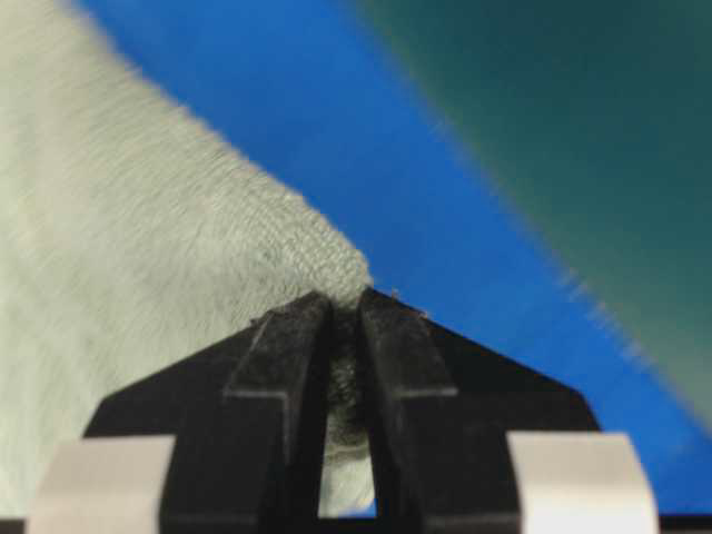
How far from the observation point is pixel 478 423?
0.082m

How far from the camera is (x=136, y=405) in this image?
0.085 meters

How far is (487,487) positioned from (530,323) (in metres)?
0.445

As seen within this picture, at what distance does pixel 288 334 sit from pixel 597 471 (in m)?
0.054

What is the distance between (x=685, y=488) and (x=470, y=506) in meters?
0.482

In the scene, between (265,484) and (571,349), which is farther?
(571,349)

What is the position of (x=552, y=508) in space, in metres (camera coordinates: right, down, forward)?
(0.022, 0.025, 0.077)

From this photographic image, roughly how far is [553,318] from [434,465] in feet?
1.491

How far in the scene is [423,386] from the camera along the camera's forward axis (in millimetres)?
93

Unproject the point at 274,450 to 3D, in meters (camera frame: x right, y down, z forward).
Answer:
(-0.009, 0.019, 0.080)

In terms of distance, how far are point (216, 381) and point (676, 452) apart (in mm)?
484

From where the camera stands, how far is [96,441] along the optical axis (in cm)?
7.9

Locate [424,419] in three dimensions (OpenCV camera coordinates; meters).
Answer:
(0.008, 0.016, 0.083)

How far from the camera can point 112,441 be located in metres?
0.079

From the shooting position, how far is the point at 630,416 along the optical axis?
1.649 feet

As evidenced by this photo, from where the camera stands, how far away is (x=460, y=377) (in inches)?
3.76

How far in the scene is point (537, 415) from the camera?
8.3 centimetres

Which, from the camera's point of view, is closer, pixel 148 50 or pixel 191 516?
pixel 191 516

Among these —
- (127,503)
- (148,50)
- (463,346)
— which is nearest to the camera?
(127,503)

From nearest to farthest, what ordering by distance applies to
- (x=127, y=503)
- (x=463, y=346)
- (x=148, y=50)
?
(x=127, y=503)
(x=463, y=346)
(x=148, y=50)

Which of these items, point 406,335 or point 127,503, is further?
point 406,335

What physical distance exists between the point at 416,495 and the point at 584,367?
0.459 m

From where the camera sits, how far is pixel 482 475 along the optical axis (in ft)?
0.255
